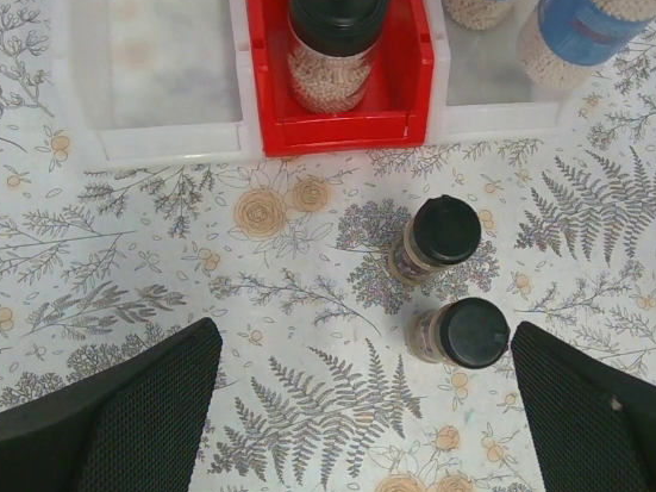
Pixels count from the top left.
Taking depth into account, the point at x=125, y=201 and the point at x=99, y=429 are 13.3 inches apart.
Of the point at x=99, y=429 and the point at x=511, y=284, the lower depth value goes to the point at x=99, y=429.
The depth of the point at x=125, y=201 is 15.7 inches.
Taking depth into account, the point at x=513, y=131 and the point at x=48, y=13 are 14.7 inches apart.
